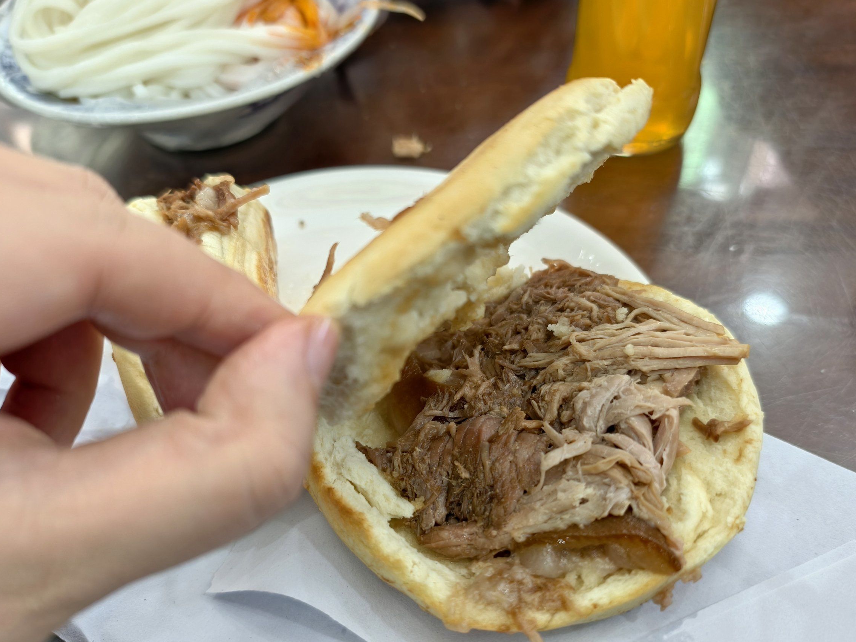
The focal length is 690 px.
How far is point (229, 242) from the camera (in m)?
0.178
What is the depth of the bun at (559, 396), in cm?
16.3
